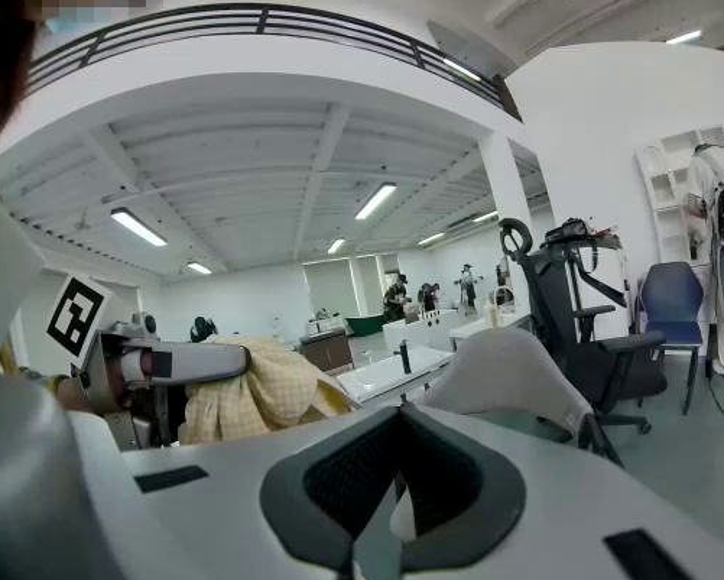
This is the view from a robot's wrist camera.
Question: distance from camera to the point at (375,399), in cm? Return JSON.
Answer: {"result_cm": 106.8}

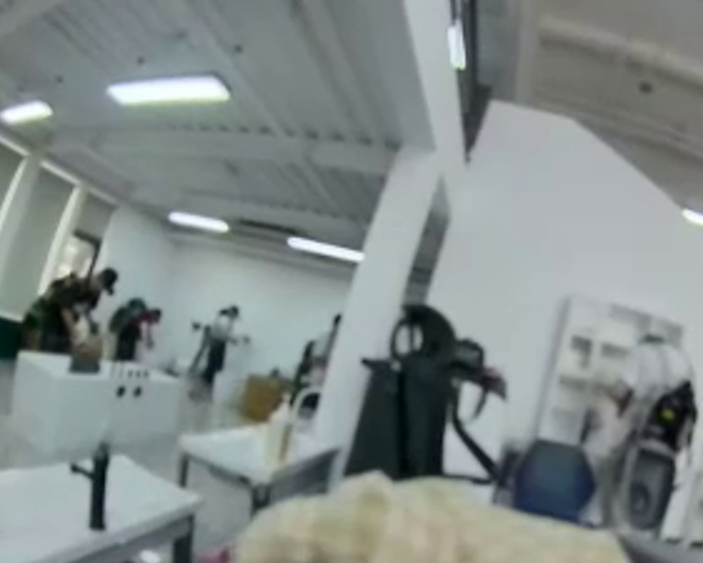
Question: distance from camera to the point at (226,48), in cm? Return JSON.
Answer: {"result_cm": 242.3}

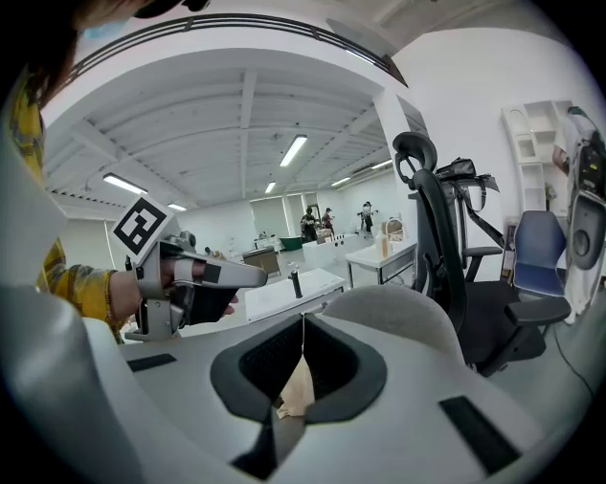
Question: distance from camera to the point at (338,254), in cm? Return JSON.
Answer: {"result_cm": 362.1}

